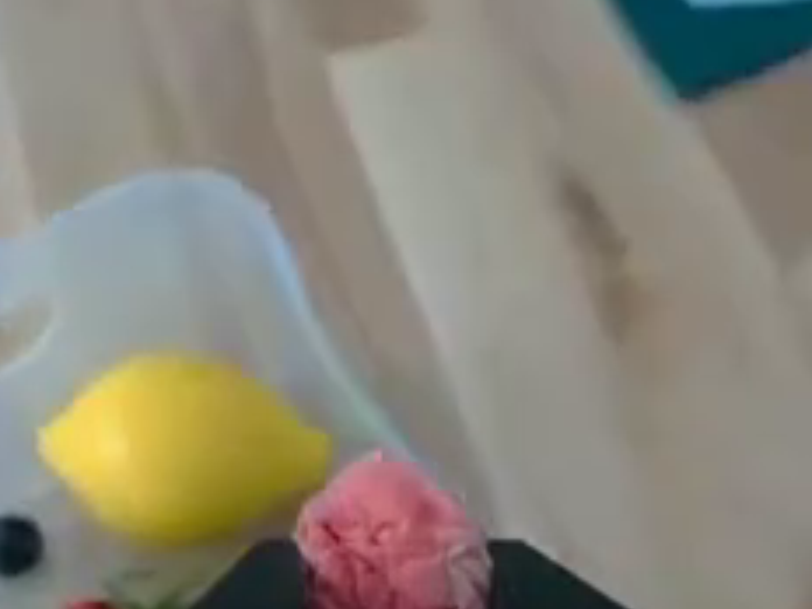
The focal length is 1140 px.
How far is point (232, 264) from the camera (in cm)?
29.4
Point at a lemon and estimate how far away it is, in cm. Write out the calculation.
Location: (183, 449)
Opposite edges: (110, 523), (261, 382)
Size in the image = sqrt((261 - 110)**2 + (523 - 382)**2) = 207 px
Physical size ~ 4.4 cm
Distance from the camera = focal length * physical size / size in the image = 1140 * 4.4 / 207 = 24.2 cm
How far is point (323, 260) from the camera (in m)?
0.293
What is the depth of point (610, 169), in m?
0.300
